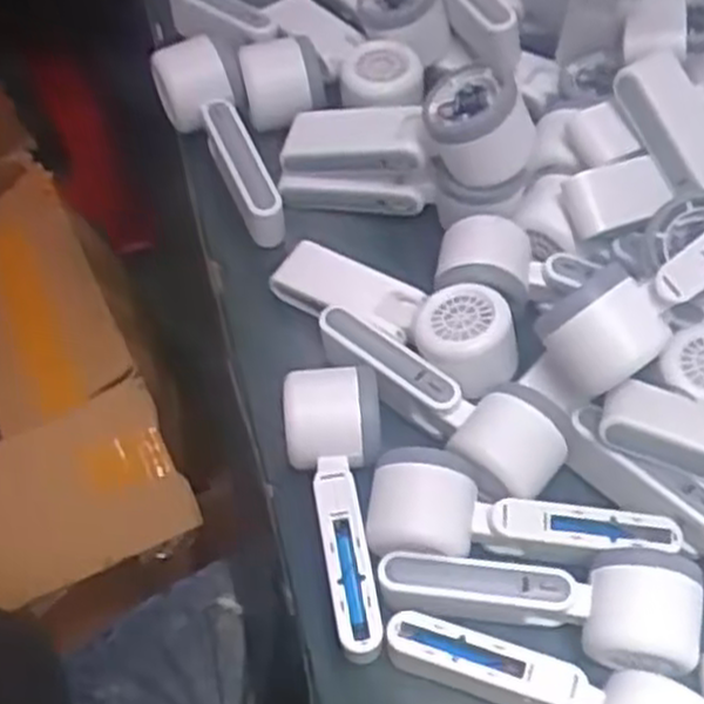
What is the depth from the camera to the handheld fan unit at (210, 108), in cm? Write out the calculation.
Opposite edges: (195, 35), (267, 248)
Actual span across the line of sight ≈ 15.7 cm
Span in pixels = √((267 − 195)² + (248 − 35)²) = 225 px
Focal length ≈ 910 px
Depth = focal length × actual span / span in pixels = 910 × 15.7 / 225 = 63.5 cm
